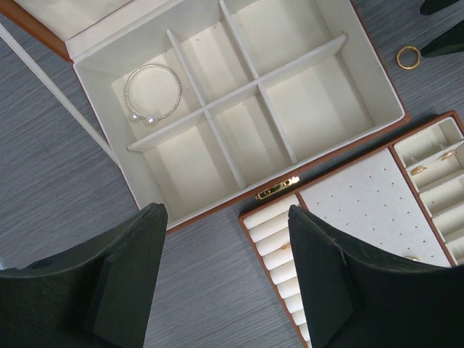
**Question:** would 70 mm of forward travel leave the gripper short of the wooden jewelry box at (286, 83)
**Answer:** yes

**Question:** Does the ray from the fingers go within 30 mm of the wooden jewelry box at (286, 83)?
**Answer:** no

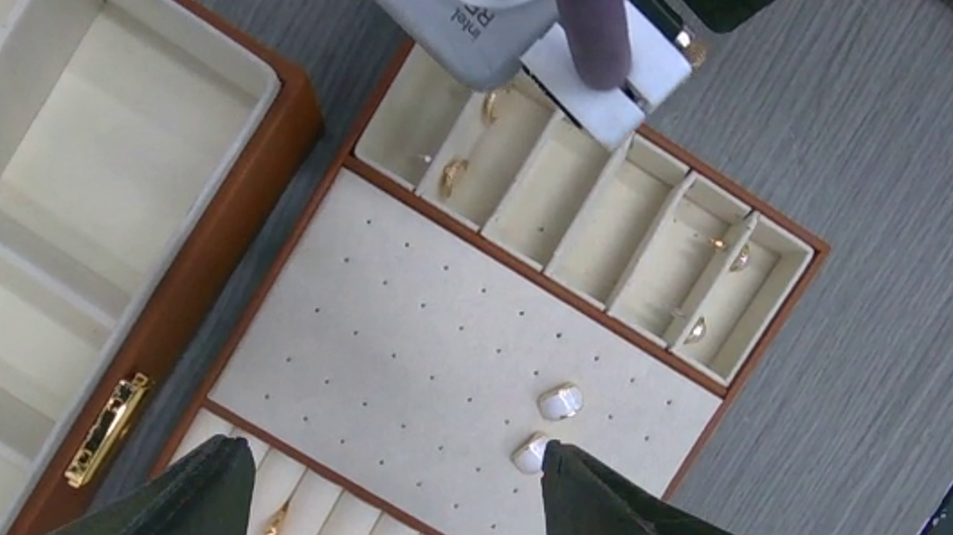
**Question:** would 74 mm of forward travel leave the gripper short of the brown wooden compartment box at (67, 148)
**Answer:** yes

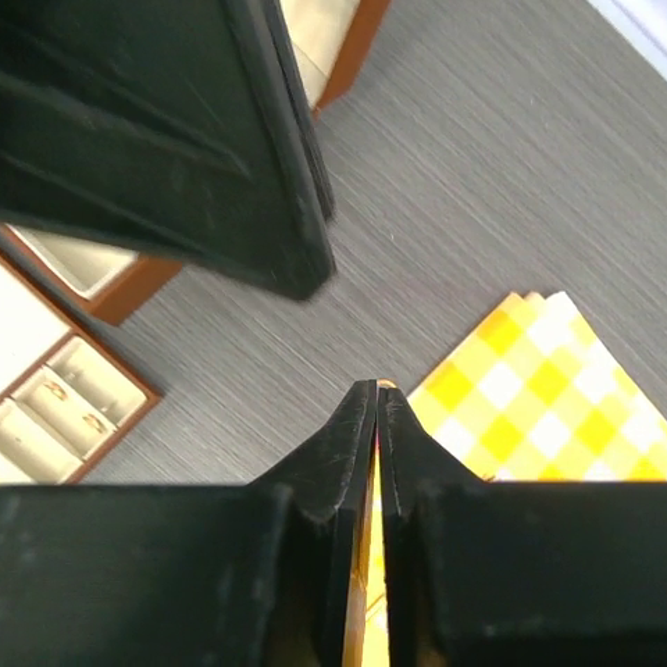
**Question:** would 92 mm of forward travel leave the gripper short of the orange check cloth at (528, 402)
**Answer:** yes

